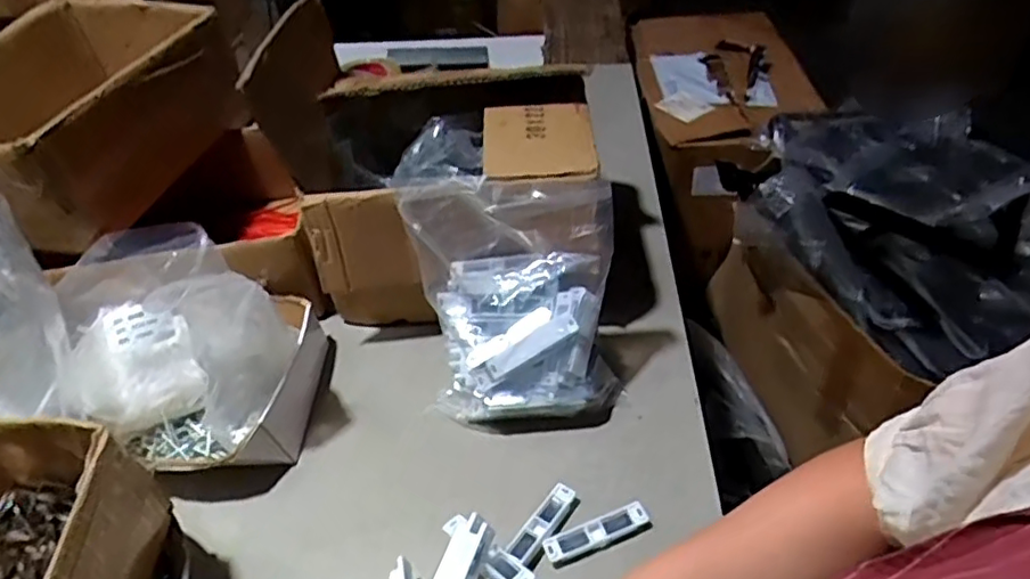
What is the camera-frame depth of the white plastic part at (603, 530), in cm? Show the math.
Opposite edges: (545, 555), (647, 512)
True size across the line of sight ≈ 9.7 cm
Size in pixels = √((647 − 545)² + (555 − 512)²) = 111 px
Focal length ≈ 680 px
Distance = focal length × true size / size in pixels = 680 × 9.7 / 111 = 59.4 cm
